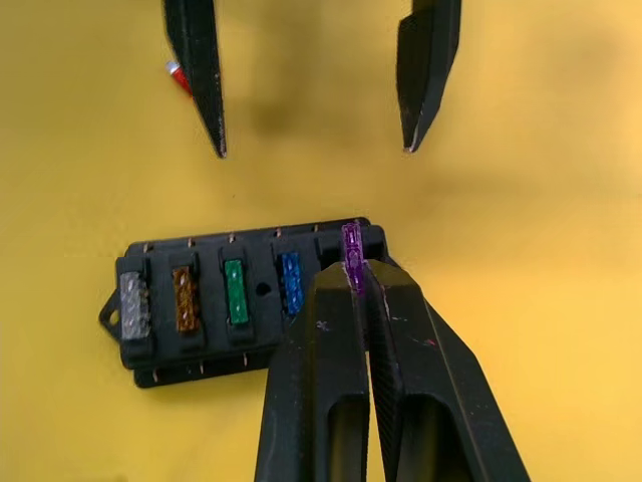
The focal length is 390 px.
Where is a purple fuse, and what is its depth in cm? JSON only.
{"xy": [351, 230], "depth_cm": 11.3}
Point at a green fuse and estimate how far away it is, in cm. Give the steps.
Position in the image: (237, 303)
Opposite edges: (232, 260), (239, 324)
Size in the image = sqrt((239 - 232)^2 + (324 - 260)^2) = 64 px
True size: about 2.1 cm
Distance = focal length * true size / size in the image = 390 * 2.1 / 64 = 12.8 cm
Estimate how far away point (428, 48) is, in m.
0.134
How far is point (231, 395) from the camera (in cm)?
14.7
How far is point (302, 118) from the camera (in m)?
0.175
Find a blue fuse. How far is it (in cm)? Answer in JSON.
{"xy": [291, 258], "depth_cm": 13.3}
